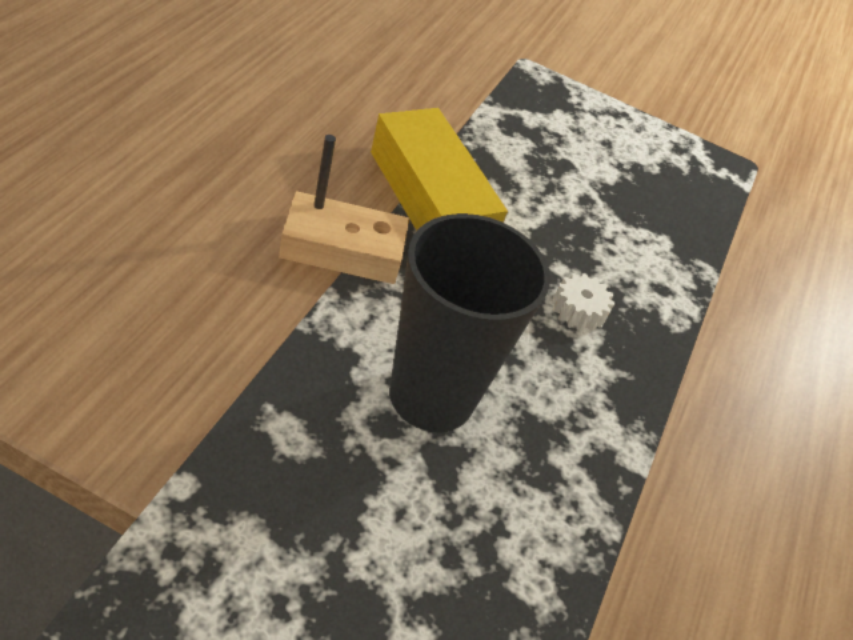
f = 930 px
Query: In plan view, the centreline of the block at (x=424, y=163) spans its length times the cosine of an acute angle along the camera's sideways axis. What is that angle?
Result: 65 degrees
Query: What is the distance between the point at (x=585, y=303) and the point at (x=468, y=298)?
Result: 10.9 cm
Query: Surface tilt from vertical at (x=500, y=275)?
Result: 6 degrees
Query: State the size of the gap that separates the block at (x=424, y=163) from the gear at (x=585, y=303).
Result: 5.3 cm
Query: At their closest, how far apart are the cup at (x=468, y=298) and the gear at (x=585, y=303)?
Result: 8.4 cm
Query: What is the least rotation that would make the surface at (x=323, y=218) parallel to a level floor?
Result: 0 degrees
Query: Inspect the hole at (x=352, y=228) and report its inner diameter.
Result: 0.9 cm
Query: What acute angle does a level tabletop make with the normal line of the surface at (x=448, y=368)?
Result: 6 degrees
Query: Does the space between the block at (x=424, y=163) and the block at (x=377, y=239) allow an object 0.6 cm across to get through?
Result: yes
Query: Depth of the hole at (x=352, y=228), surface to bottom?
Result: 0.4 cm
